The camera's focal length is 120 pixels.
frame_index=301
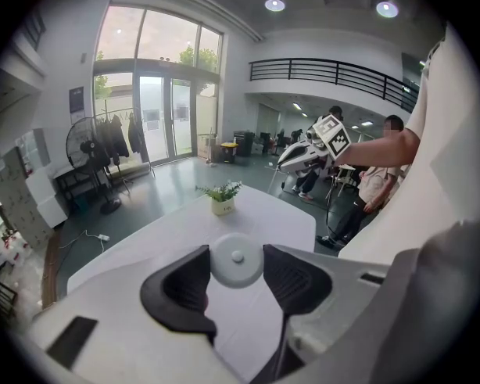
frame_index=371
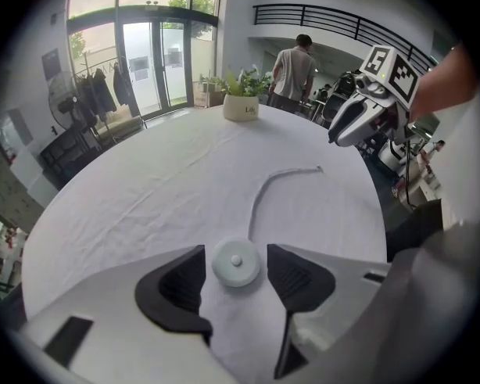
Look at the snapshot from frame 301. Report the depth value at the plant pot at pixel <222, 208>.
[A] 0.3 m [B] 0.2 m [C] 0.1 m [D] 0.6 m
[D] 0.6 m
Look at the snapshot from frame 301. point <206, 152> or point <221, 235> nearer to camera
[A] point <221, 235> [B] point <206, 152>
[A] point <221, 235>
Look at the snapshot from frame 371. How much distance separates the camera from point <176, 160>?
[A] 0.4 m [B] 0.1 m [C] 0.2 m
[C] 0.2 m
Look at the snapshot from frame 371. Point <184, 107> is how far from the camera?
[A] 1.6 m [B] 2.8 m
[B] 2.8 m
